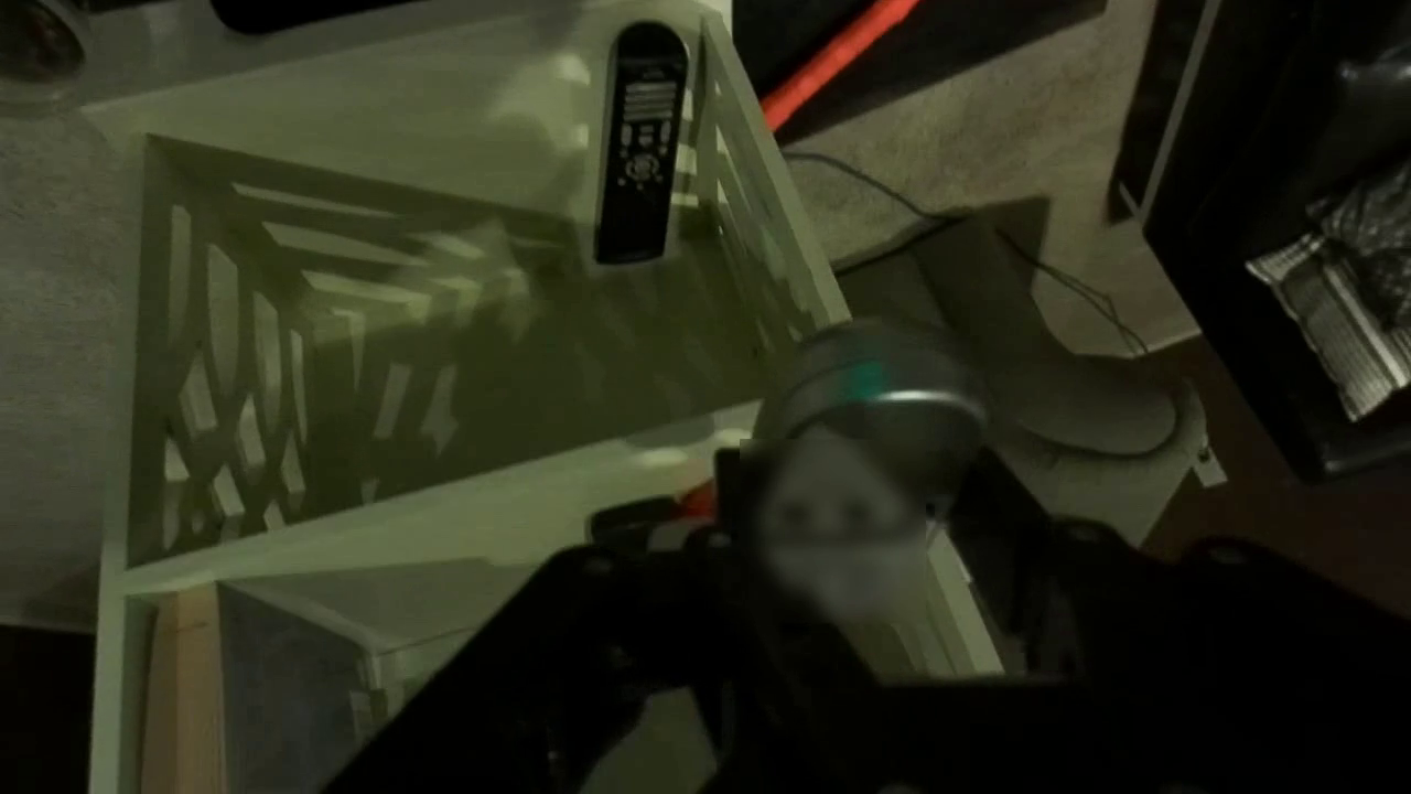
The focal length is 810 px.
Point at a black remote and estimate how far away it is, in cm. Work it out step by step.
Pixel: (641, 143)
Edges: (604, 140), (676, 147)
Apparent span = sqrt((676 - 604)^2 + (147 - 140)^2) = 72 px
True span: about 5.7 cm
Depth = focal length * true span / apparent span = 810 * 5.7 / 72 = 64.1 cm
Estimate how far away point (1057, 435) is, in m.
1.489
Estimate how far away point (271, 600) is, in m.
0.471
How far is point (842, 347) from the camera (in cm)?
15.2
